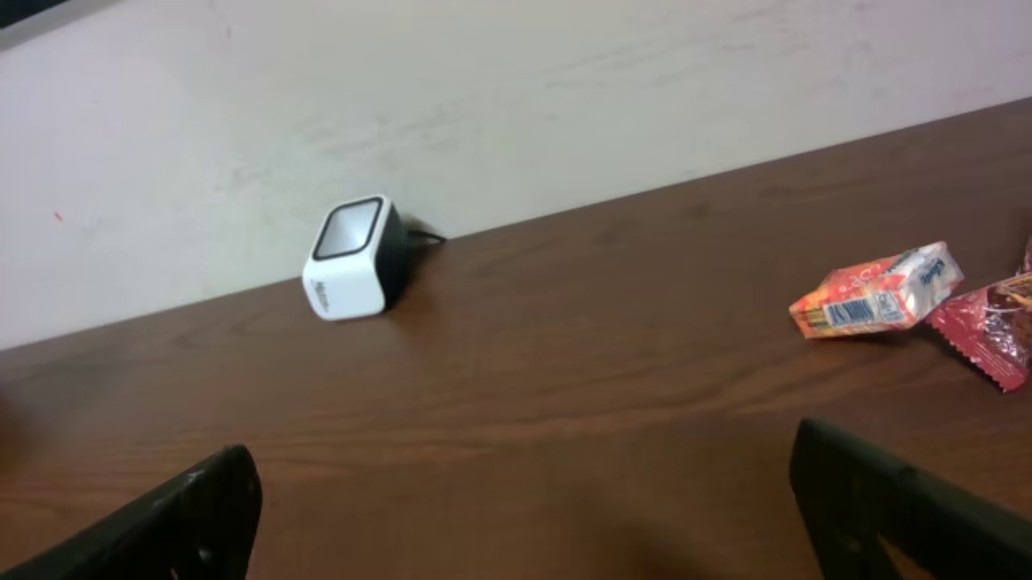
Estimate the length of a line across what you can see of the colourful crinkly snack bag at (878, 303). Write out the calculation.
Actual span ≈ 4.1 cm
Opposite edges: (867, 263), (886, 330)
Apparent span = √((886 − 867)² + (330 − 263)²) = 70 px
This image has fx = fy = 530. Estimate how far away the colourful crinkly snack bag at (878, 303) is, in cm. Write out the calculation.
Distance = focal length × actual span / apparent span = 530 × 4.1 / 70 = 31.0 cm
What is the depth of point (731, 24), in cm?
47.7
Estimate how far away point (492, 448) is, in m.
0.336
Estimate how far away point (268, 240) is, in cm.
66.1
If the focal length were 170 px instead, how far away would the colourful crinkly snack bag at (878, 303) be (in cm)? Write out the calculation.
Distance = focal length × actual span / apparent span = 170 × 4.1 / 70 = 10.0 cm
